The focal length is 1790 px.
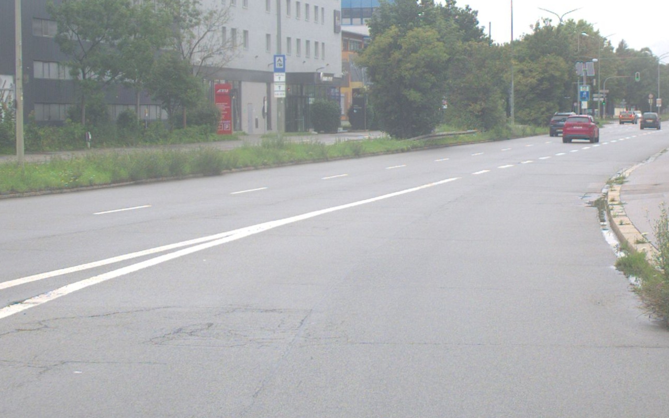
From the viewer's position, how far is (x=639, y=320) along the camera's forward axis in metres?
15.3

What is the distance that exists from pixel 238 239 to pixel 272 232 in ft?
4.99

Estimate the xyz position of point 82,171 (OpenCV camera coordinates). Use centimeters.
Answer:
(-566, -83, 4032)

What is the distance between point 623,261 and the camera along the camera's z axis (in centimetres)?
2155

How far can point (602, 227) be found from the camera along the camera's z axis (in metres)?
27.9

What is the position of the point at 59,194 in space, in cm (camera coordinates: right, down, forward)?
(-560, -29, 3657)

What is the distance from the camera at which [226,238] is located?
24.5 meters

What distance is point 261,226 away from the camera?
27147mm

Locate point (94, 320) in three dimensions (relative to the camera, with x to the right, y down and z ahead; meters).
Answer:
(-1.96, 0.91, 14.70)

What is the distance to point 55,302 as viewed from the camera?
1609 cm

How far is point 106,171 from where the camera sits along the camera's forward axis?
41.5 metres

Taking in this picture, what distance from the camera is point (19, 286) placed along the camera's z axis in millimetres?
17721

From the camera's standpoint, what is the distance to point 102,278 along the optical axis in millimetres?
18385
